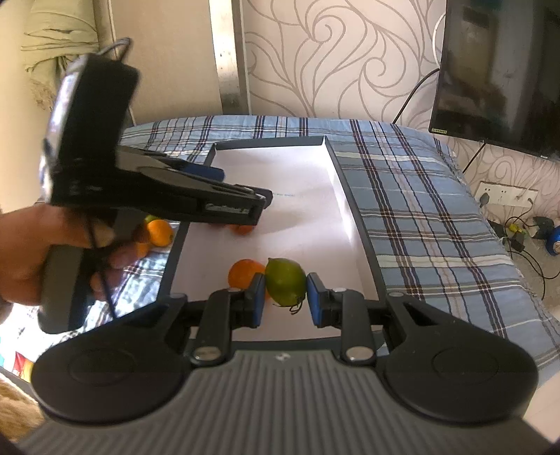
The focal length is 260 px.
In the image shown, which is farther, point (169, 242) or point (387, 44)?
point (387, 44)

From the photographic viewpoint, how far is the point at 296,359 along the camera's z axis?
5.5 centimetres

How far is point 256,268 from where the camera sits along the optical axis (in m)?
0.199

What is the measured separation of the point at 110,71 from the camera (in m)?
0.088

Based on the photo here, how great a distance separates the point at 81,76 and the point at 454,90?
0.634 m

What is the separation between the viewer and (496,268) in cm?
21.9

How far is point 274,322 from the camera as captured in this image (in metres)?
0.201

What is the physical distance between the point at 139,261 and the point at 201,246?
7.9 cm

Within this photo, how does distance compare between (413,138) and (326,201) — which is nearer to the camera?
(326,201)

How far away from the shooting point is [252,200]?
0.171 meters

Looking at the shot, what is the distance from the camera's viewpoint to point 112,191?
0.362 ft

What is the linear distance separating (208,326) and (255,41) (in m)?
0.622

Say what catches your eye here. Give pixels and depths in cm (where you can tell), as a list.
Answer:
- orange [245, 273]
- green lemon [285, 280]: 13.3 cm

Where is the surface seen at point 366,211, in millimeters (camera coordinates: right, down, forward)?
(101, -4, 306)

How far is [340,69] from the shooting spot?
1.757ft

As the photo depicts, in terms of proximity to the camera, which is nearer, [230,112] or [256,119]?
[256,119]

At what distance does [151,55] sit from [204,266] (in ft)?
1.856

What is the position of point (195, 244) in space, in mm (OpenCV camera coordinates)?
(-92, 30, 258)
